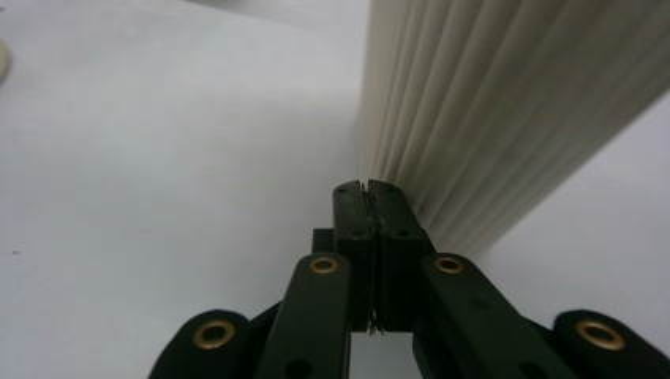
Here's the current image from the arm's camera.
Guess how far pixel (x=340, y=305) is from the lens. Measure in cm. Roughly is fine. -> 6 cm from the camera.
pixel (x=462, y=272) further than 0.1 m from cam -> No
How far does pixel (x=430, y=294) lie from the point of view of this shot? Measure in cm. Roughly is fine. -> 7 cm or so.
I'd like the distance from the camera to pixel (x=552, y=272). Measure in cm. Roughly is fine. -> 13 cm or so.
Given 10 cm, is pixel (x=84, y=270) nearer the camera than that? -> No
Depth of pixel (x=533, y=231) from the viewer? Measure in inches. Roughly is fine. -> The camera is 6 in from pixel (x=533, y=231).
